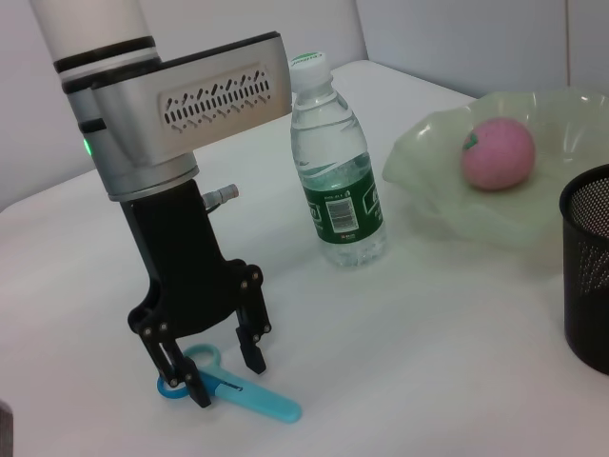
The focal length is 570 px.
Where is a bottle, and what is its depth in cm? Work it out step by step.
Location: (333, 182)
Edge pixels: (305, 53), (358, 265)
Span in the image = sqrt((358 - 305)**2 + (265 - 53)**2) = 219 px
True span ~ 17.9 cm
Distance = focal length * true span / span in the image = 570 * 17.9 / 219 = 46.6 cm
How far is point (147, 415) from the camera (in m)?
0.421
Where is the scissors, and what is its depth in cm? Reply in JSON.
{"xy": [249, 396], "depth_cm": 40.2}
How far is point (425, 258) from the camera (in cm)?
48.5
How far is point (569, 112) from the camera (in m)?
0.534
